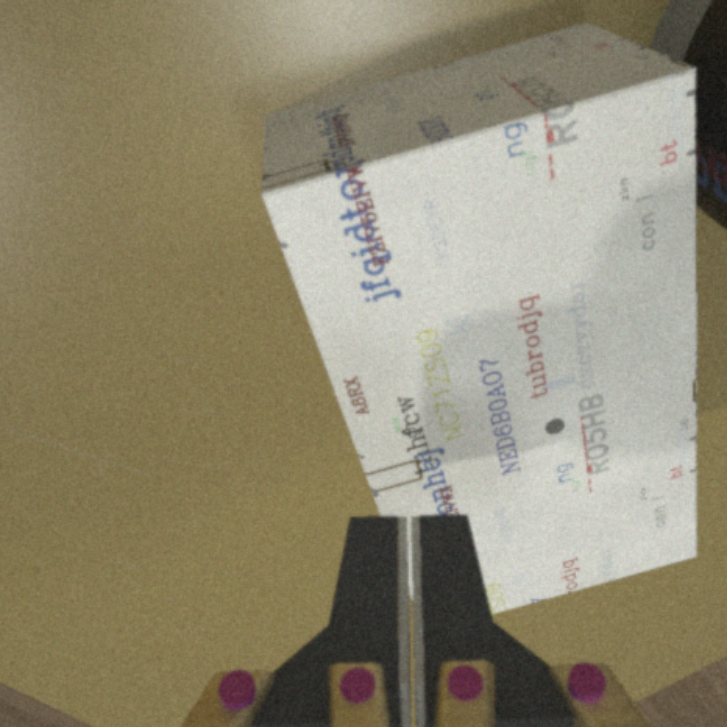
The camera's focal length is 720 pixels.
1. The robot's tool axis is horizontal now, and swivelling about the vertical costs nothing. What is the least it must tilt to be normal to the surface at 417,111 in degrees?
0
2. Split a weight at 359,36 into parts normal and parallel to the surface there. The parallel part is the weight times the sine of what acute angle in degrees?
0
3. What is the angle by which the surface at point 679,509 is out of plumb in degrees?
90
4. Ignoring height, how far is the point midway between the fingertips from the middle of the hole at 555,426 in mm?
33
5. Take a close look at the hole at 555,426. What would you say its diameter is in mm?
4
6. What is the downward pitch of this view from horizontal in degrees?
57
